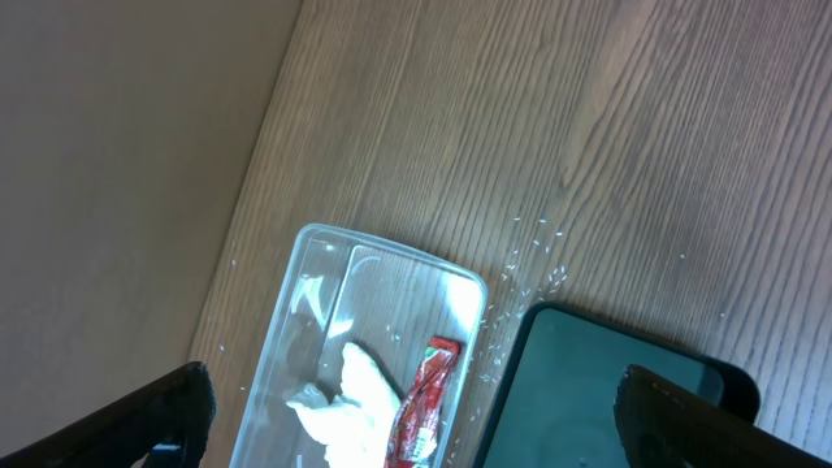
Going 10 cm along the direction the fingers point: short of the red wrapper still?
Yes
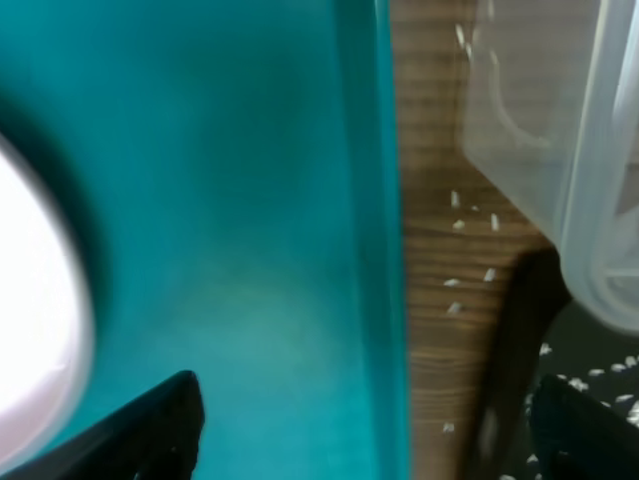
Going 3 cm along the direction the fingers point: short of the teal tray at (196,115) still?
Yes
